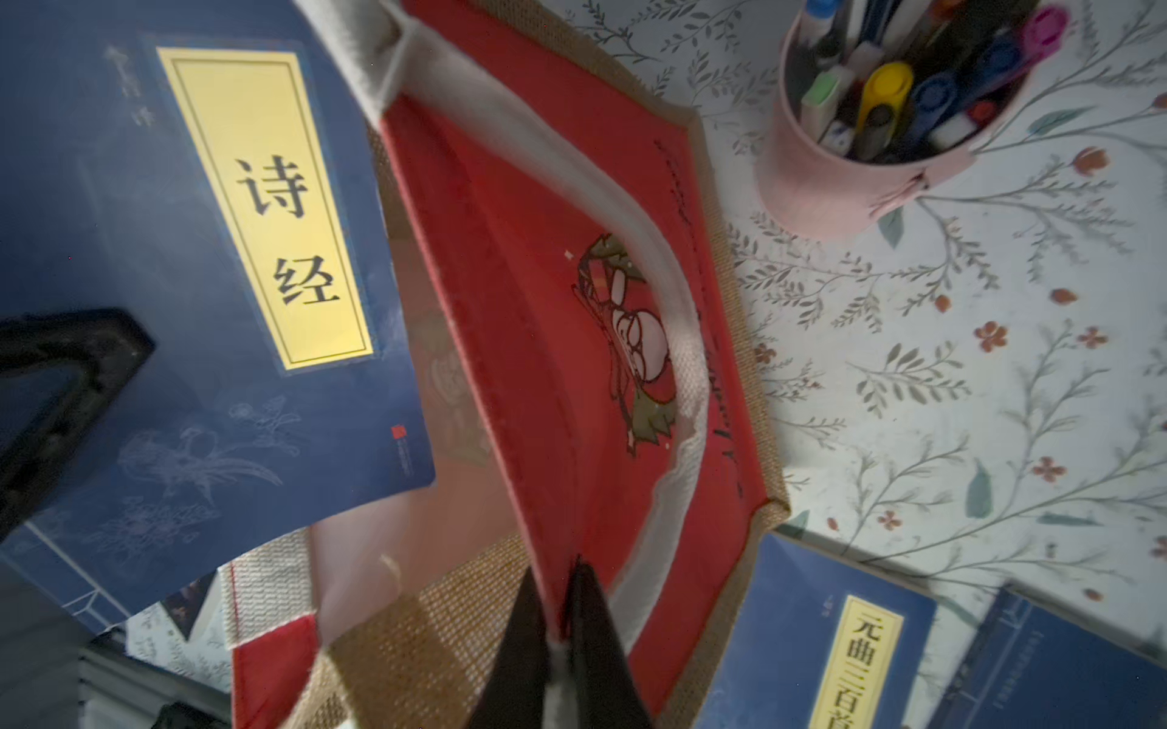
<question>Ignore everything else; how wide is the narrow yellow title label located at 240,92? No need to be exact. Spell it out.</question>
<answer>three centimetres</answer>
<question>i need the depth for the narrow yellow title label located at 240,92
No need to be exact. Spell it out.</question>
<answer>ten centimetres</answer>
